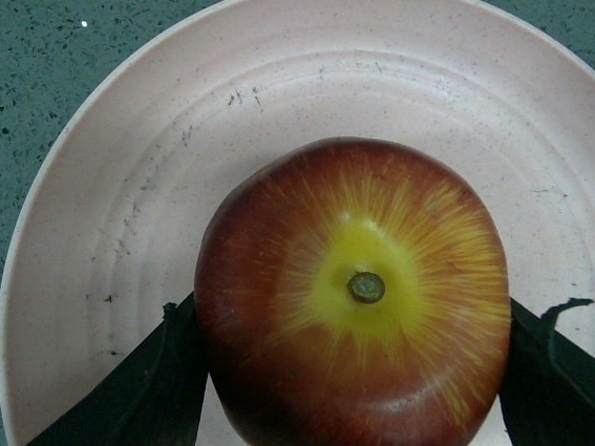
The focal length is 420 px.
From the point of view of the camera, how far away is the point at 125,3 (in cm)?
17.6

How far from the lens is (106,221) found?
0.141 m

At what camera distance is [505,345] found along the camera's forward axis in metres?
0.080

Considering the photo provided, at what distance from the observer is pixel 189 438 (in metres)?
0.083

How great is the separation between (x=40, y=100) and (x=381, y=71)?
0.436 feet

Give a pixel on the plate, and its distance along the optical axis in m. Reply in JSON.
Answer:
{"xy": [129, 181], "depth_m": 0.145}

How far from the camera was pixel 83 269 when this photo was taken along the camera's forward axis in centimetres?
13.6

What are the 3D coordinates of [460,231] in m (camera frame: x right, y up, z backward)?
(0.032, -0.002, -0.082)

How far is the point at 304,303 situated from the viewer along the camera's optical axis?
0.255ft

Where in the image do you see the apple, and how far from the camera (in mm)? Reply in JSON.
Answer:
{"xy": [354, 306], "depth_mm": 78}

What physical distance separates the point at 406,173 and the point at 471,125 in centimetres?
9.9

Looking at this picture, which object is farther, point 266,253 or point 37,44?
point 37,44

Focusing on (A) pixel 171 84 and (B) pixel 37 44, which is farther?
(B) pixel 37 44

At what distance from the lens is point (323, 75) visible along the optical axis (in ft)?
0.531

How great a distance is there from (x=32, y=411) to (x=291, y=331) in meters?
0.089

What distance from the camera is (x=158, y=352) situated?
0.074 meters

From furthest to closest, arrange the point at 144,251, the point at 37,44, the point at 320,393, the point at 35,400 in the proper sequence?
the point at 37,44 → the point at 144,251 → the point at 35,400 → the point at 320,393

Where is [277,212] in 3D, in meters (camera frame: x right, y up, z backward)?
(-0.004, 0.002, -0.082)

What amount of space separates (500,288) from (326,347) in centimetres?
3.6
